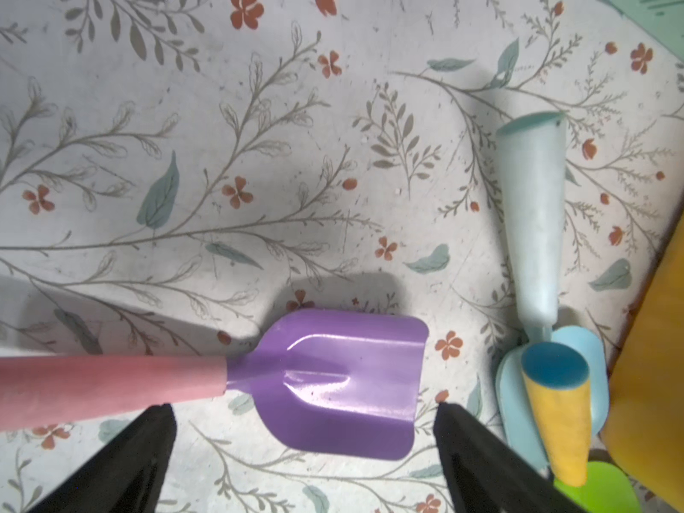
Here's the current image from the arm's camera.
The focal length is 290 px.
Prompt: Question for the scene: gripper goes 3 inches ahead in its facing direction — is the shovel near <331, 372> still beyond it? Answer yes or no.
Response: no

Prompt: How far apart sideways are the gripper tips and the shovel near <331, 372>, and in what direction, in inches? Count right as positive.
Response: +0.6

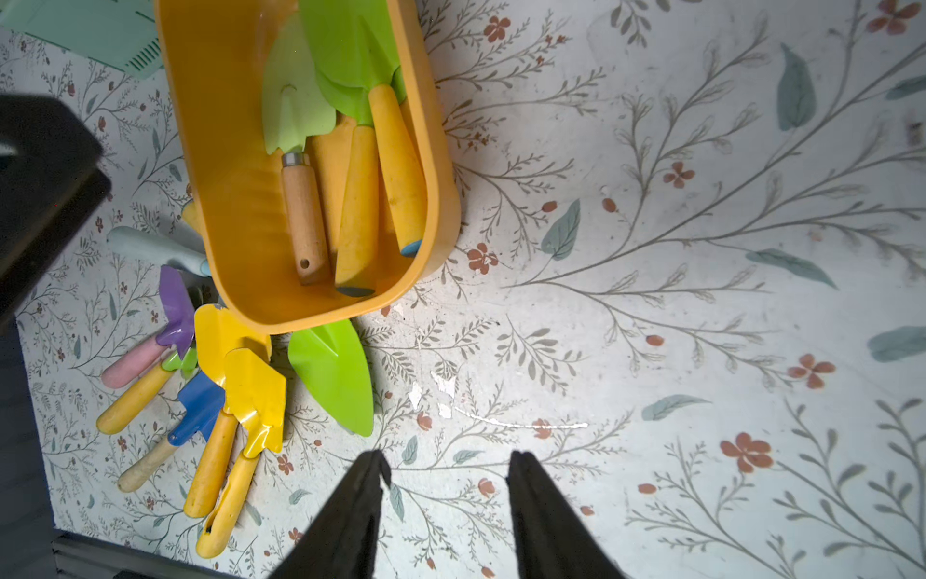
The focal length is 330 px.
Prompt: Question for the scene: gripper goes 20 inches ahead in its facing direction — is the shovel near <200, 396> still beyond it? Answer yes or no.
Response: no

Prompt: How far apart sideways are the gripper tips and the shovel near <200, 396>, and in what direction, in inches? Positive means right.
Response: -9.8

